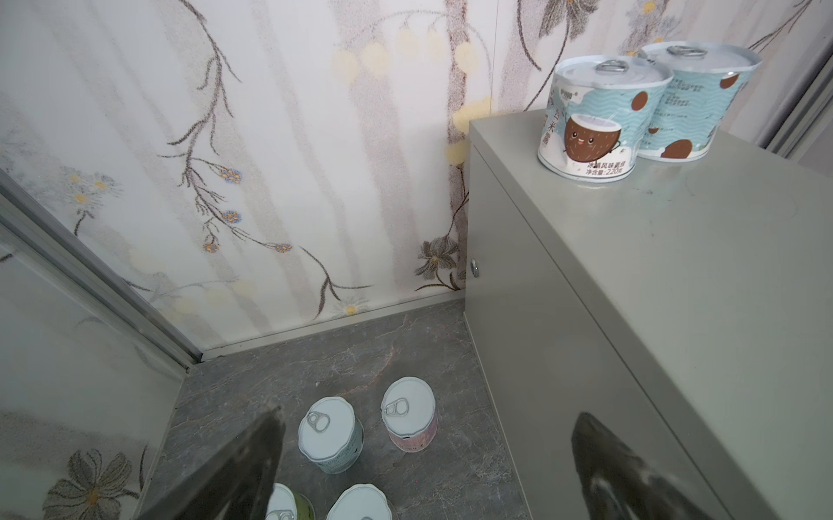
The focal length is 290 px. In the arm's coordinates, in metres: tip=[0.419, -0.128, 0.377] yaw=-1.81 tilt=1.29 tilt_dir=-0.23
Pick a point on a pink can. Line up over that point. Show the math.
Pink can: pixel (409, 405)
Spot straight below the gripper: (426, 446)
Error right in the picture ~ -0.035 m
Error up in the picture ~ 0.130 m
Picture right, in the arm's axes = (cos(yaw), sin(yaw)) = (cos(-1.81), sin(-1.81)) = (-0.237, -0.972)
Picture up, in the arm's axes = (-sin(yaw), cos(yaw)) = (0.972, -0.237)
Move = error right * picture right + error up * picture up = -0.035 * (-0.237, -0.972) + 0.130 * (0.972, -0.237) = (0.135, 0.003) m
New position = tip + move = (0.419, -0.128) + (0.135, 0.003) = (0.554, -0.125) m
Length of the move = sqrt(0.135**2 + 0.003**2) = 0.135 m
Lined up before moving (within 0.02 m)? 0.135 >= 0.02, so no
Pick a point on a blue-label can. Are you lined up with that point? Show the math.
Blue-label can: pixel (713, 69)
Spot straight below the gripper: (426, 446)
Error right in the picture ~ 0.203 m
Error up in the picture ~ 0.192 m
Picture right, in the arm's axes = (cos(yaw), sin(yaw)) = (cos(-1.81), sin(-1.81)) = (-0.237, -0.972)
Picture up, in the arm's axes = (-sin(yaw), cos(yaw)) = (0.972, -0.237)
Move = error right * picture right + error up * picture up = 0.203 * (-0.237, -0.972) + 0.192 * (0.972, -0.237) = (0.139, -0.243) m
New position = tip + move = (0.419, -0.128) + (0.139, -0.243) = (0.558, -0.371) m
Length of the move = sqrt(0.139**2 + (-0.243)**2) = 0.280 m
Lined up (within 0.02 m)? 0.280 >= 0.02, so no
